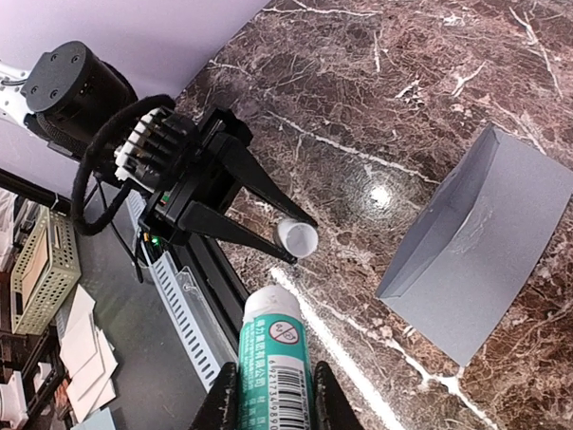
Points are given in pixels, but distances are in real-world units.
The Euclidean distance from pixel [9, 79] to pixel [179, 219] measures 258 mm.
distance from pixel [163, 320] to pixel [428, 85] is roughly 482 mm
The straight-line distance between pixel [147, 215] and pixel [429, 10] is 468 mm.
